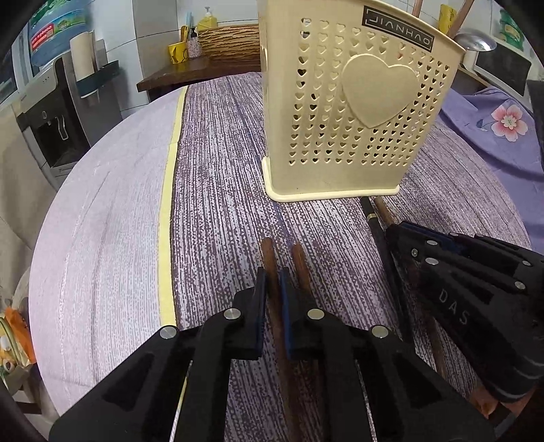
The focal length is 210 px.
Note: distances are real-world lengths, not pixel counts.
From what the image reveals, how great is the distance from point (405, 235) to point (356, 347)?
8.5cm

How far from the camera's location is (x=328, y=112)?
10.9 cm

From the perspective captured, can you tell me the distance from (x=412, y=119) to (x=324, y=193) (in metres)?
0.095

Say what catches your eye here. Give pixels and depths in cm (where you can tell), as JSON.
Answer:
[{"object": "cream perforated utensil basket", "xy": [357, 112], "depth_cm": 10.8}, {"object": "water dispenser", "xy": [57, 112]}, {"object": "wicker basket", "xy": [227, 40]}]

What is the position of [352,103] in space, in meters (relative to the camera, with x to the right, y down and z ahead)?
(0.047, -0.068, 0.103)

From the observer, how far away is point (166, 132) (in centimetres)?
24.0

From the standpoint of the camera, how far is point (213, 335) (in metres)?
0.065

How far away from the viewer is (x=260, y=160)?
0.203m

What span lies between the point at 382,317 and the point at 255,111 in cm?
29.0

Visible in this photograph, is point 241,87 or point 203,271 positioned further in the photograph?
point 241,87

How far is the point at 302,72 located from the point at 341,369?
0.130m

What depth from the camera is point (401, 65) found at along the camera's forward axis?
0.079 metres

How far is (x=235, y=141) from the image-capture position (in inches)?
8.75

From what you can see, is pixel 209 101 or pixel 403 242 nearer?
pixel 403 242

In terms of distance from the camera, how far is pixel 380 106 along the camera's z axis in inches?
4.09

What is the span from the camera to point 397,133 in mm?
124

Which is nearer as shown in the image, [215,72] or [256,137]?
[256,137]

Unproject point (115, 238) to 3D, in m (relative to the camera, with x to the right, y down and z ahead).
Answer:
(-0.134, 0.016, 0.142)
